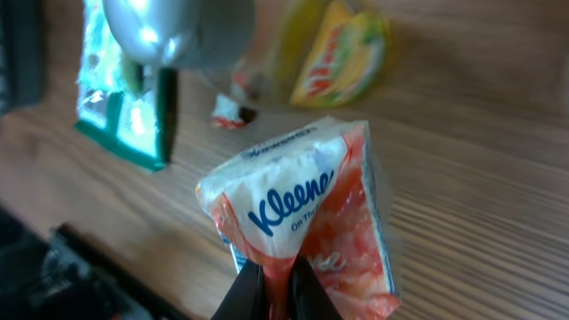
[request] What's the range from the camera to the spot at pixel x=66, y=40?
[reply] 36.4 centimetres
[request] i need the depth for the spot at pixel x=342, y=60
[reply] 12.7 centimetres
[request] distance the spot at pixel x=555, y=245 and the spot at pixel x=66, y=40
[reply] 50.0 centimetres
